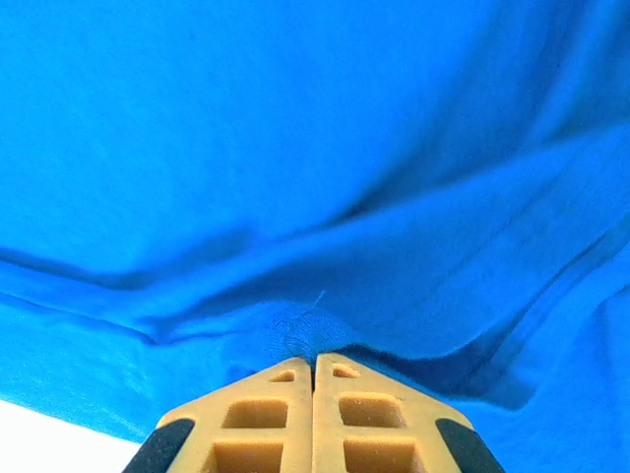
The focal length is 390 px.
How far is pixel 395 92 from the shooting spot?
12.4cm

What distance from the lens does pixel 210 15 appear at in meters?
0.128

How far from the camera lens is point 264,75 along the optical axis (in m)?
0.129

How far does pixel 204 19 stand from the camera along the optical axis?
0.421ft

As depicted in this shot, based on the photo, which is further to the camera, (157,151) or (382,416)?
(157,151)

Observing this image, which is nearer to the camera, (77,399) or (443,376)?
(443,376)

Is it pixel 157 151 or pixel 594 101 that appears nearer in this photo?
pixel 594 101

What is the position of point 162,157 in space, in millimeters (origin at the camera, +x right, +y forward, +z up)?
(-55, 142, 28)

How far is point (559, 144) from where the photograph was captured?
11.6 centimetres

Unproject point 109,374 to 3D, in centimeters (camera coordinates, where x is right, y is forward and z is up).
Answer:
(-8.2, 15.5, -5.7)

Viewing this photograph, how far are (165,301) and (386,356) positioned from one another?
8.0 cm

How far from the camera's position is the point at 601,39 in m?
0.111

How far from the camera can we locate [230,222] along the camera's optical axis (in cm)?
14.3

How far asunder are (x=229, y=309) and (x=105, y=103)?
0.088m

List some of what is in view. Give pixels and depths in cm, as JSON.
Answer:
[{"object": "t-shirt", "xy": [296, 148], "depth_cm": 13.3}]

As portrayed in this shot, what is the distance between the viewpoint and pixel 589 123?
0.384 ft

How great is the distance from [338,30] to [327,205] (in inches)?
2.20

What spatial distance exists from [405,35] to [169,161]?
91 millimetres
